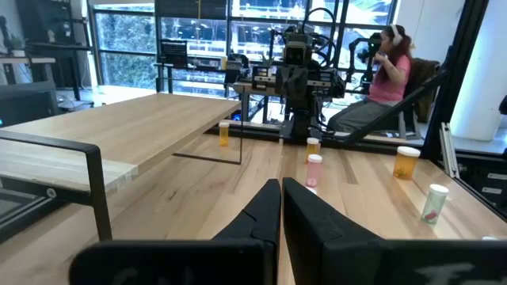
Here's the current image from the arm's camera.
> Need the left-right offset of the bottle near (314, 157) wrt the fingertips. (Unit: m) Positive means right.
0.106
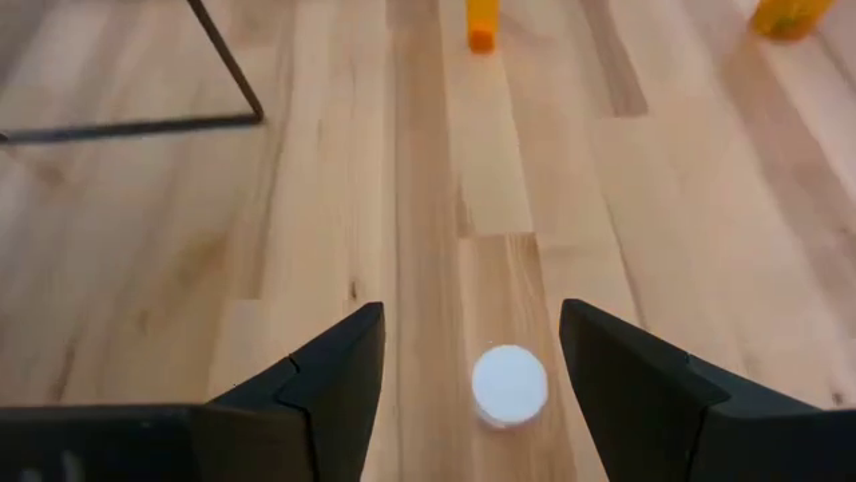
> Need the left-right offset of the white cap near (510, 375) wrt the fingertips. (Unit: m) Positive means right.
0.017
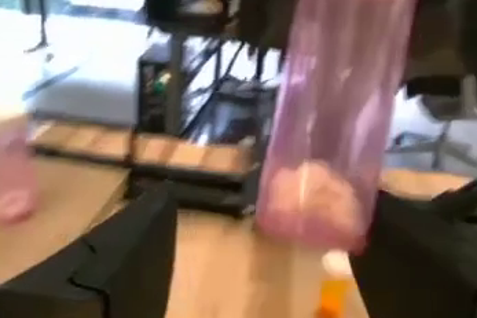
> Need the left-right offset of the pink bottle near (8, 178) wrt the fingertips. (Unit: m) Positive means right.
-0.120
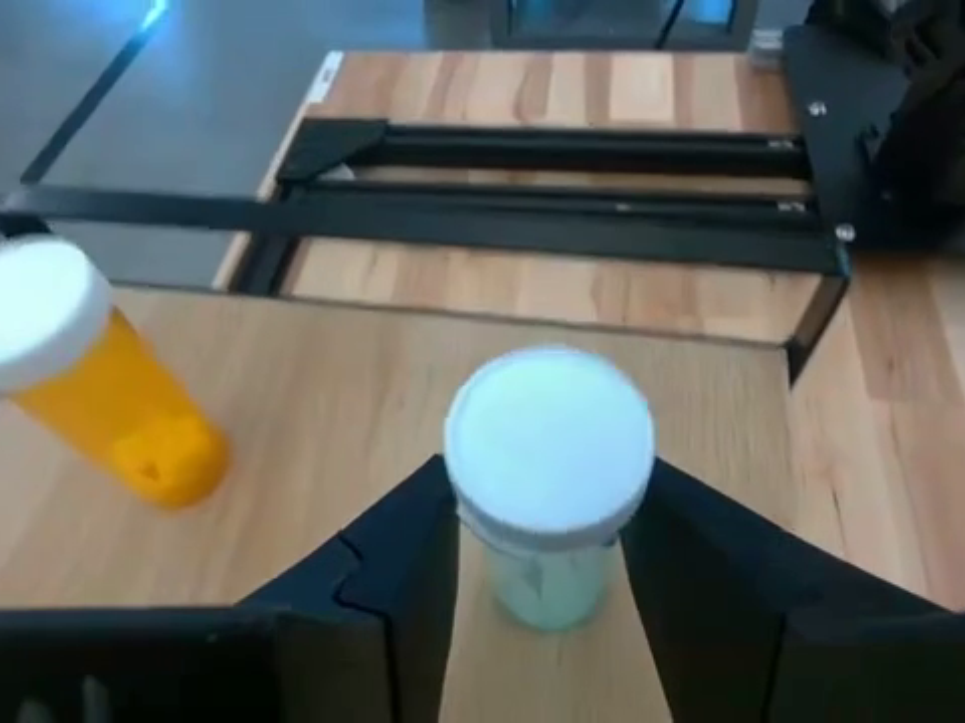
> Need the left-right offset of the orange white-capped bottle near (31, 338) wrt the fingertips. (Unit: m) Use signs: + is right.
-0.076
